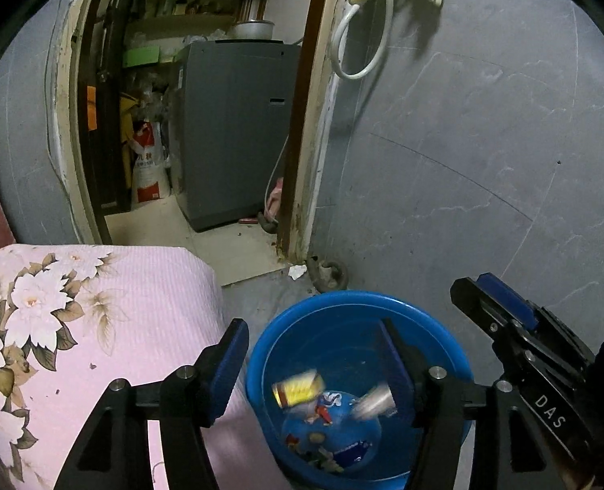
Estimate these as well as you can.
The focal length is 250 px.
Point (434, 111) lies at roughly 48 cm from the camera.
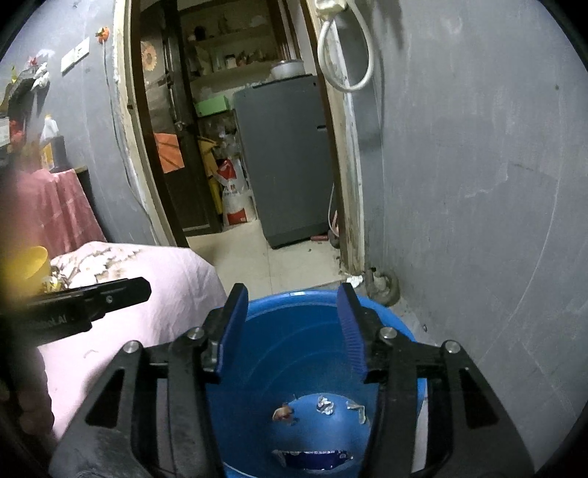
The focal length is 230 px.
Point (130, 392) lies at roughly 4 cm from the camera.
